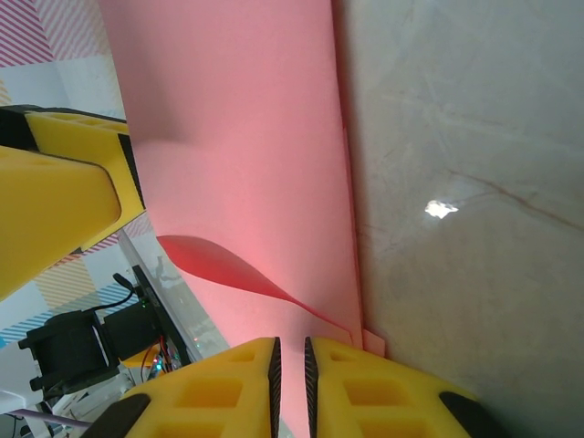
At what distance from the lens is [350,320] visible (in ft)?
0.264

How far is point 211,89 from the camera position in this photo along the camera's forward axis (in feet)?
0.296

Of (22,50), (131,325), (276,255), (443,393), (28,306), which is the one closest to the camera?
(443,393)

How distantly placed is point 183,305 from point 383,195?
0.270 m

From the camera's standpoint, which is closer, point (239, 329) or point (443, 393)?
point (443, 393)

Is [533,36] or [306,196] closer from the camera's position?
[533,36]

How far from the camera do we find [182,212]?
13.1 centimetres

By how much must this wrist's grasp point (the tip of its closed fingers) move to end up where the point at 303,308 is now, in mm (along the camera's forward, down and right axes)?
(1, -12, 3)

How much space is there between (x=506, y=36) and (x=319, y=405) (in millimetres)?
62

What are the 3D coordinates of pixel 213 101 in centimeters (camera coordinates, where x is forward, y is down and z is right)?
(9.2, -3.0, -1.9)

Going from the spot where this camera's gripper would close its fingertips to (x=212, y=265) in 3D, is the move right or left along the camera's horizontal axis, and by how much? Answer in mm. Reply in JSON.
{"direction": "left", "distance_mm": 28}

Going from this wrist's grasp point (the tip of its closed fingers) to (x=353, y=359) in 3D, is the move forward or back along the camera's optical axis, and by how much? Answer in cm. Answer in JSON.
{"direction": "back", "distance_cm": 1.7}

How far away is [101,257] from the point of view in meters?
0.727

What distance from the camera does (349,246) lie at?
0.235 feet

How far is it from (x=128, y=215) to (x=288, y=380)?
0.278ft

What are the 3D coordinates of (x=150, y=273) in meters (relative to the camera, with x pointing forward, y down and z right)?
(0.443, 0.066, -0.170)

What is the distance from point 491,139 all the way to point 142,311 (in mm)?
491

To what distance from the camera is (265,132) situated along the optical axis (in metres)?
0.079

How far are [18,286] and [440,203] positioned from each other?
95 mm

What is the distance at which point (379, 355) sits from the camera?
0.262 feet

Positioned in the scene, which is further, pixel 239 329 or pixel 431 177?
pixel 239 329

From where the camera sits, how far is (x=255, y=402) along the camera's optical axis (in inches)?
2.39

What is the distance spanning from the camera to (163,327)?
0.446 metres

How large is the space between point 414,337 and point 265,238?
45mm

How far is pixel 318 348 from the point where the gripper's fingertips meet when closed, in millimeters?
15

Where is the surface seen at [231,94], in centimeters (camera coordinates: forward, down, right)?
(8.4, -3.0, -1.3)

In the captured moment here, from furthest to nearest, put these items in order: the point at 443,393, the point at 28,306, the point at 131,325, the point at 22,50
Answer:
the point at 28,306 → the point at 22,50 → the point at 131,325 → the point at 443,393
